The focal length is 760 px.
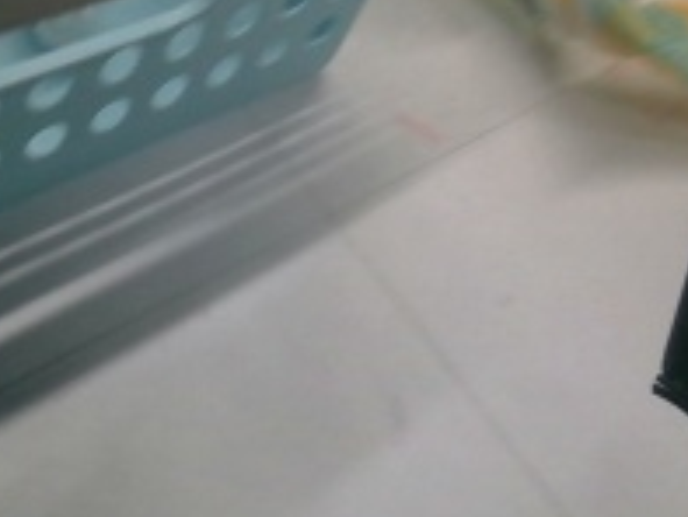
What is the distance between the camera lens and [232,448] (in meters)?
0.151

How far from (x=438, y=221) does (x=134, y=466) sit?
0.325ft

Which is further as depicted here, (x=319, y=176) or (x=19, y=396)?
(x=319, y=176)

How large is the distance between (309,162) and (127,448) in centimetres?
8.6

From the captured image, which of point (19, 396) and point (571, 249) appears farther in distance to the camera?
point (571, 249)

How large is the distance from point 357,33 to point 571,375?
0.111 meters

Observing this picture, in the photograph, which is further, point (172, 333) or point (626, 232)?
point (626, 232)

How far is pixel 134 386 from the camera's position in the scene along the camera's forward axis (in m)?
0.150

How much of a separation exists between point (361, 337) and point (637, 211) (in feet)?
0.319

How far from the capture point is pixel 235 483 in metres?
0.148

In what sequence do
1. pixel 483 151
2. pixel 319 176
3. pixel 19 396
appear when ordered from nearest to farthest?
pixel 19 396 < pixel 319 176 < pixel 483 151

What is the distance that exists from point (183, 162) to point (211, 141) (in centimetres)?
1.0

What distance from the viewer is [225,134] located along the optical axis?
18.9 cm

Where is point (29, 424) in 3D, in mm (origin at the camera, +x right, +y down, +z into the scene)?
(-61, 32, 139)

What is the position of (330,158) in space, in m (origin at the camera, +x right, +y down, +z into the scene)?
(-0.004, -0.025, 0.197)

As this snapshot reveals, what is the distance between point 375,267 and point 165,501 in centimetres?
7.5

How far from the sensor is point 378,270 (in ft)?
0.608

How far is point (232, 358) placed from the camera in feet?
0.527

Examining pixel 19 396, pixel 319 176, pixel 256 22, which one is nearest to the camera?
pixel 19 396

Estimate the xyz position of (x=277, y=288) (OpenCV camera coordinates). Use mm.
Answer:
(-16, 7, 173)

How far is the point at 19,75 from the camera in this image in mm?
121

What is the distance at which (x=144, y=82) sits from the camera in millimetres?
151

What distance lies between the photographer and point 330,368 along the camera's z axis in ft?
0.550
